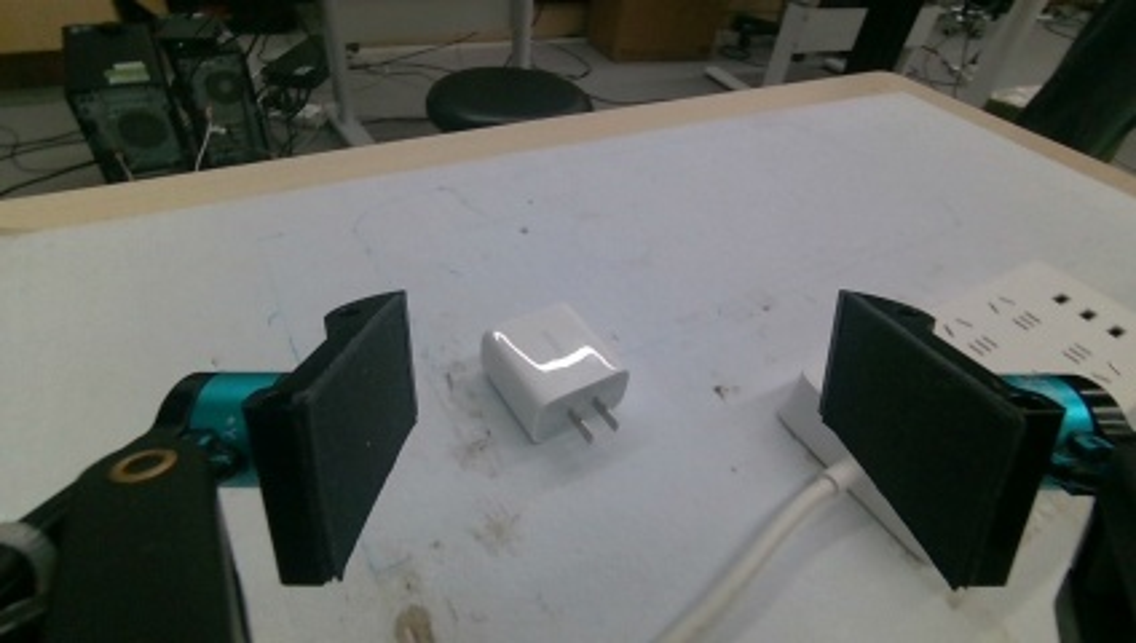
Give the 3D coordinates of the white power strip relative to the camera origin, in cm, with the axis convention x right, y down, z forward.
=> (23.8, 0.2, 29.8)
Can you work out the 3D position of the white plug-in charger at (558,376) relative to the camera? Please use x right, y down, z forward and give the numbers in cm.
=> (-0.4, 2.2, 24.0)
